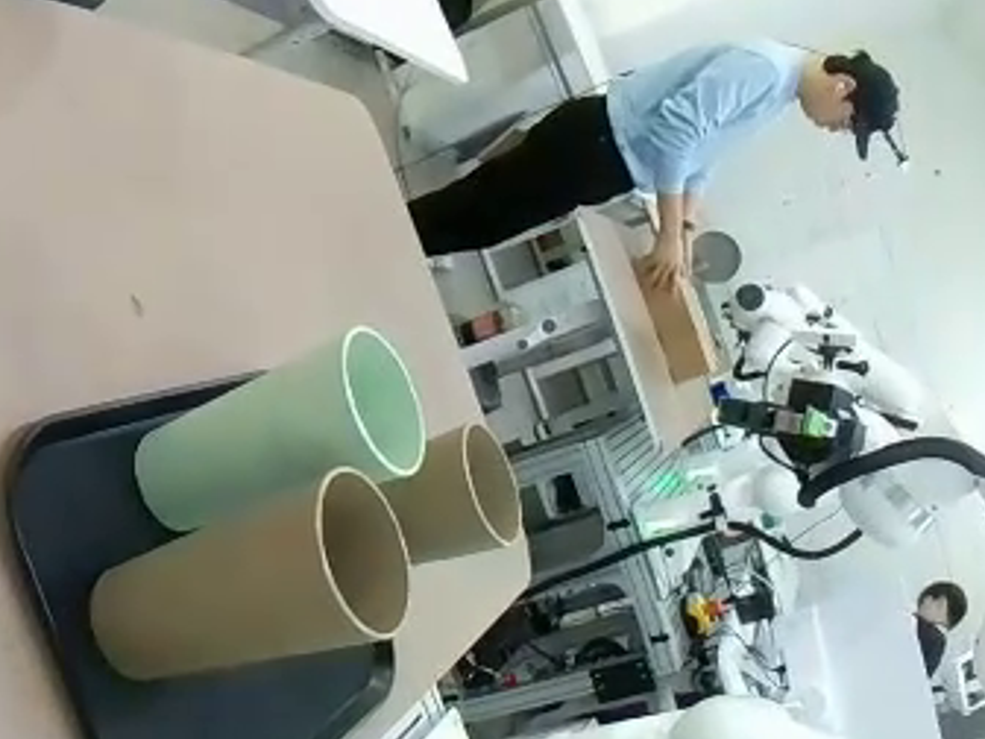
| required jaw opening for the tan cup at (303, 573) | 7.1 cm |
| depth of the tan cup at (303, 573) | 48.7 cm |
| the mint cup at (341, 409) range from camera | 55.3 cm |
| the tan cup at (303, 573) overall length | 17.2 cm |
